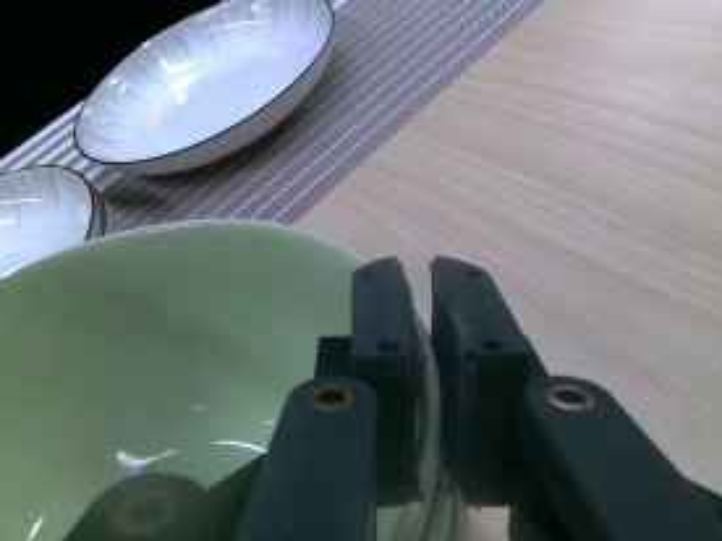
Prompt: The spot at (x=391, y=273) vs the spot at (x=333, y=508), which is nearer the lens?
Response: spot at (x=333, y=508)

Prompt: The spot at (x=493, y=539) vs the spot at (x=320, y=189), which is nearer the lens?
Response: spot at (x=493, y=539)

Prompt: The spot at (x=595, y=121) vs the spot at (x=597, y=30), which is nearer the lens?
Response: spot at (x=595, y=121)

Prompt: Give me the depth of the spot at (x=396, y=317). Report lengths in centimetres.
Response: 8.6

Prompt: How far are the spot at (x=333, y=508) and the spot at (x=391, y=273) from each other? Report lengths in centimetres.
Response: 5.4

